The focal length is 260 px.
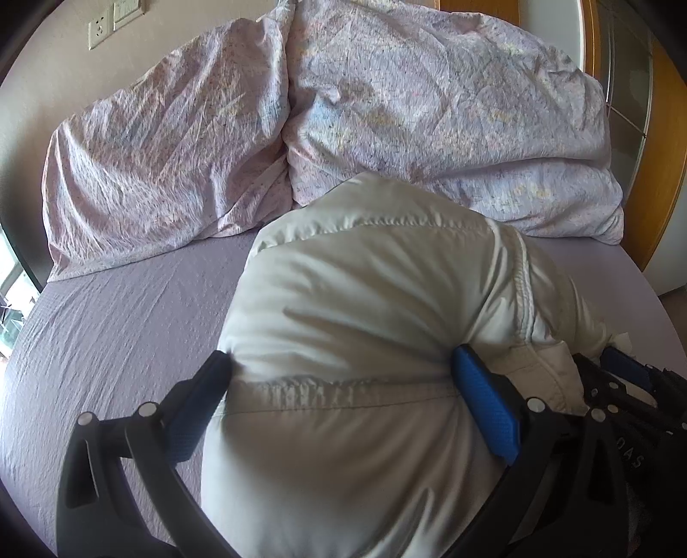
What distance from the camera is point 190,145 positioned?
24.8 centimetres

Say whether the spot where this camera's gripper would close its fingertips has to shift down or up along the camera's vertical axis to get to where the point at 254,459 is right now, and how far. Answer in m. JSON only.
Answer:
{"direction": "down", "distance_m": 0.024}

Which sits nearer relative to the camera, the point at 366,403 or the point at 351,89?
the point at 366,403

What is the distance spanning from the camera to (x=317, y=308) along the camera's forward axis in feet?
0.32

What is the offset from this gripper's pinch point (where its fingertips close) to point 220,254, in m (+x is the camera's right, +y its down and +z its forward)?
(-0.144, -0.066, 0.159)

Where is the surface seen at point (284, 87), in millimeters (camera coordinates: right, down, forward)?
(-67, -228, 246)

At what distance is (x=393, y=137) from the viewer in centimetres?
25.5

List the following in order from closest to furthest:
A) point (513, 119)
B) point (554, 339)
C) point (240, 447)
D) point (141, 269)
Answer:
point (240, 447), point (554, 339), point (513, 119), point (141, 269)

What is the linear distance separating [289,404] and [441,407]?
57mm

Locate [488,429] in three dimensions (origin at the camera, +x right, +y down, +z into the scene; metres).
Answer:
(0.050, 0.051, 0.069)

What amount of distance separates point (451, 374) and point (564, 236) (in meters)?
0.36

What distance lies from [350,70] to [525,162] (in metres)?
0.25

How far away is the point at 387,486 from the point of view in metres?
0.06

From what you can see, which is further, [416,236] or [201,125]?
[201,125]

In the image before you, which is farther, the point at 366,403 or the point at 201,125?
the point at 201,125

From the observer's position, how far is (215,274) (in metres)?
0.26

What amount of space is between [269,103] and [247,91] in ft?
0.11

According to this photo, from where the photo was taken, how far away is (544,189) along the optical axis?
0.26m

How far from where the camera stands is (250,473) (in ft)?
0.21

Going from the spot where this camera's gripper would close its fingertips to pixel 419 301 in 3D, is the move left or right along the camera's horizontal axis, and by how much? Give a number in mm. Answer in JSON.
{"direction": "right", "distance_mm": 31}

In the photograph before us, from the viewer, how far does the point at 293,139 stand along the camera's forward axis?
10.93 inches

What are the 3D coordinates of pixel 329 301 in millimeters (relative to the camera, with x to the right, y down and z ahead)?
(-5, 8, 98)

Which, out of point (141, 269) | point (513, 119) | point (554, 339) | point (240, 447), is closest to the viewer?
point (240, 447)

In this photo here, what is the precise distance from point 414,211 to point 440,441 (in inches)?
3.96

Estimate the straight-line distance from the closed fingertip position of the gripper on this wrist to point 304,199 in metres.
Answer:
0.21

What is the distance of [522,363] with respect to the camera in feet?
0.32

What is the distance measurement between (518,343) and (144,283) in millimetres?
367
